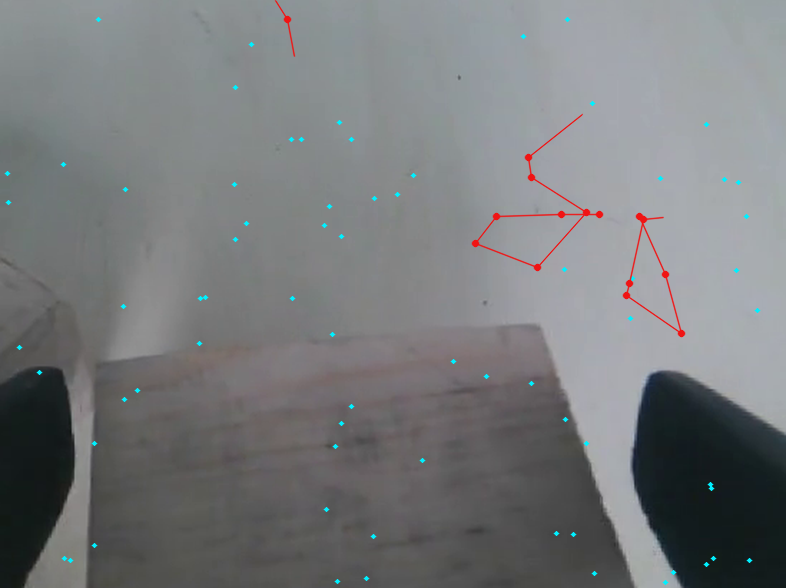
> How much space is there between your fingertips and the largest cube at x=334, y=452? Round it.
1 cm
